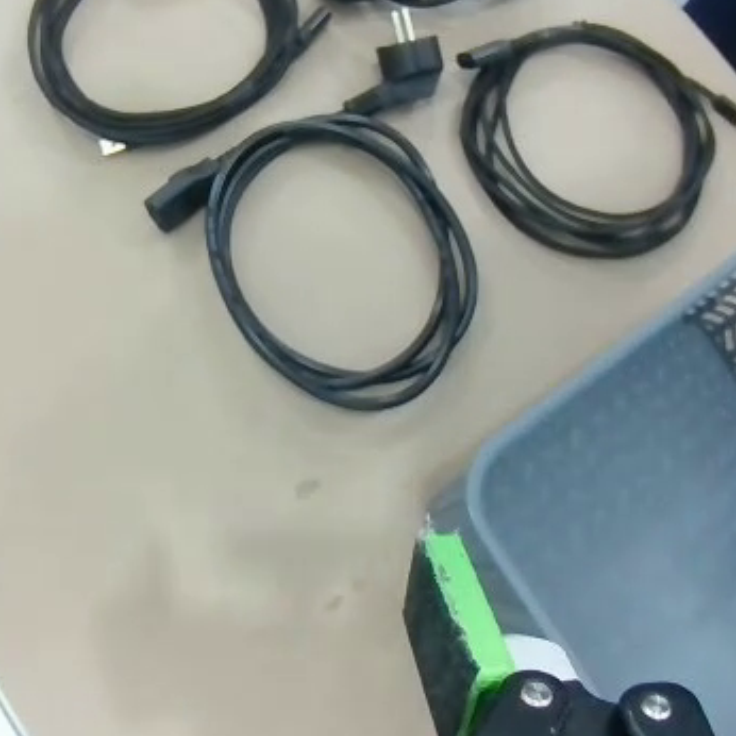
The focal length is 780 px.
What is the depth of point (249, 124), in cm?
43.6
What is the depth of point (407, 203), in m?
0.428
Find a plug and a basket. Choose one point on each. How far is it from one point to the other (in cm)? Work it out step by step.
Plug: at (411, 62), depth ≈ 42.0 cm
Basket: at (732, 515), depth ≈ 38.5 cm
Offset in the image plane ≈ 31.4 cm
Depth offset = 42.0 − 38.5 = 3.5 cm
Straight-line distance = √(offset in the image plane² + depth offset²) = √(31.4² + 3.5²) = 31.6 cm
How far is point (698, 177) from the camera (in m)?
0.432
